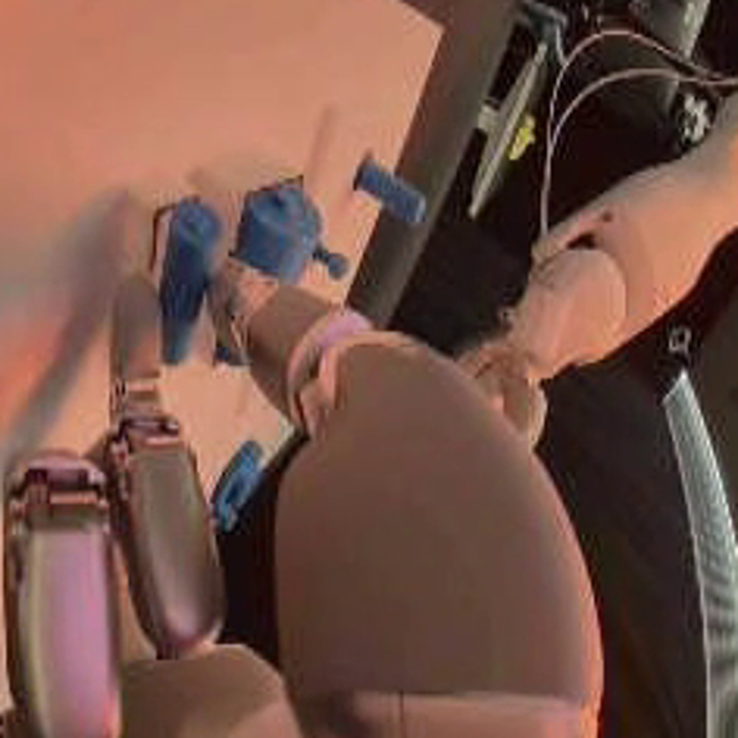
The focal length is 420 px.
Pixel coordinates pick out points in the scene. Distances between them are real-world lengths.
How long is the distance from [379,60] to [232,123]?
127 mm

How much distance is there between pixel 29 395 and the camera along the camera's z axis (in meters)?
0.099

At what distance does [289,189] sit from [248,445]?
0.227 meters

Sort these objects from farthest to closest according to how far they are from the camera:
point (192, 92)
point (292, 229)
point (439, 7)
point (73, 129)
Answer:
point (439, 7) > point (292, 229) > point (192, 92) > point (73, 129)

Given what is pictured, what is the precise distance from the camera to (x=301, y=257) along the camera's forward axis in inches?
5.93

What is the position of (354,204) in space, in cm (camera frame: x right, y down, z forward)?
(-0.7, -9.2, 29.5)

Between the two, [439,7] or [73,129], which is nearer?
[73,129]

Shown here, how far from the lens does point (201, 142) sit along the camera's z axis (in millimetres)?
126

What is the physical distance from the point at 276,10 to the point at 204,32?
37 mm

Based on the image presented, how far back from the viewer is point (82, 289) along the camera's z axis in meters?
0.104

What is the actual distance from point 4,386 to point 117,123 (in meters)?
0.069

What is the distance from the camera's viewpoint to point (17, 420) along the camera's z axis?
0.097m

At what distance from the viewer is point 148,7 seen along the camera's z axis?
8.3 centimetres

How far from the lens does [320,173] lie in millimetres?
219

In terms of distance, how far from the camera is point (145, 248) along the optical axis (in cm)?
12.3

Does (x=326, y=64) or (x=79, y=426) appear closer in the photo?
(x=79, y=426)

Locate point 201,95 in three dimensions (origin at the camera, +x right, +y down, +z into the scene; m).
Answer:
(-0.048, -0.071, 0.116)

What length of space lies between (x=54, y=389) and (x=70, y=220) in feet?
0.160

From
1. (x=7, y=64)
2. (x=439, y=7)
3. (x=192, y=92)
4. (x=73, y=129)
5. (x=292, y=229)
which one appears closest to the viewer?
(x=7, y=64)

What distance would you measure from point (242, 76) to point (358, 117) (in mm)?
115

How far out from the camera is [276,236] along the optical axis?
0.455 feet

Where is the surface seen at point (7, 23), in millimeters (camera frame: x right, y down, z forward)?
(-65, -59, 52)

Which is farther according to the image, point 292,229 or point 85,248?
point 292,229
